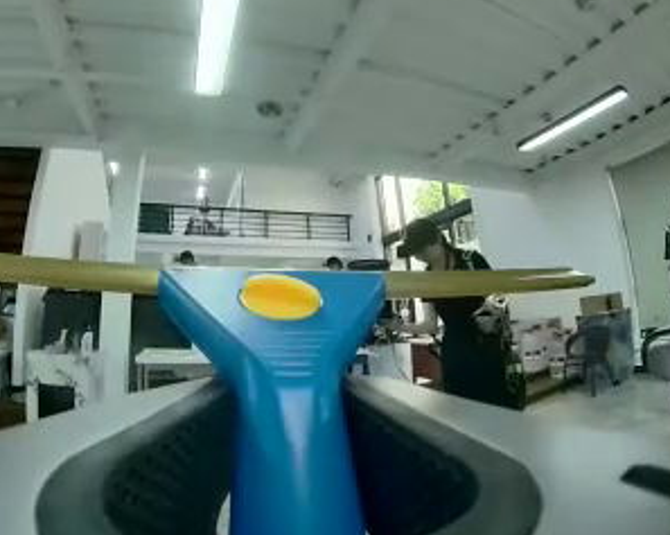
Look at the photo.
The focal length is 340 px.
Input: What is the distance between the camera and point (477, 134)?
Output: Estimated at 371.0 cm.
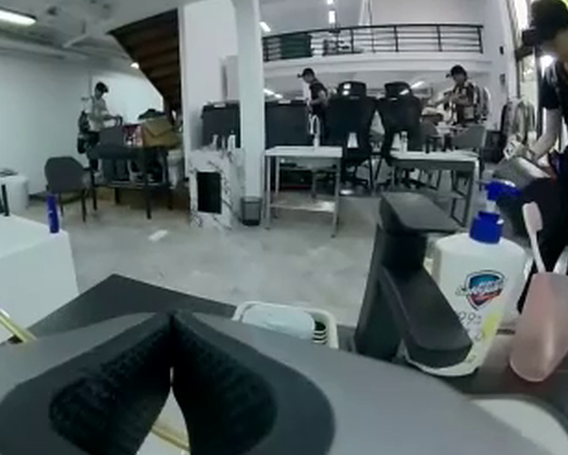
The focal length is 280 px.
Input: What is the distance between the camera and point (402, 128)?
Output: Estimated at 308.3 cm.
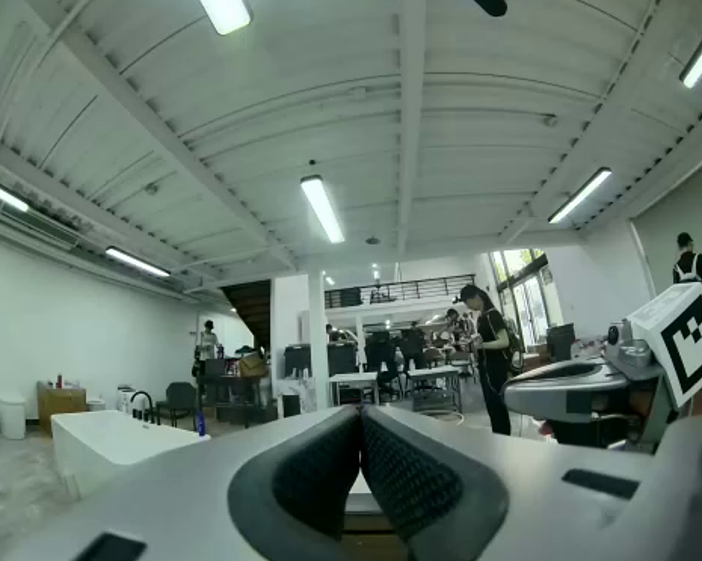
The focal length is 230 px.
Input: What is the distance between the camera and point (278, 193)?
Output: Estimated at 264.6 cm.
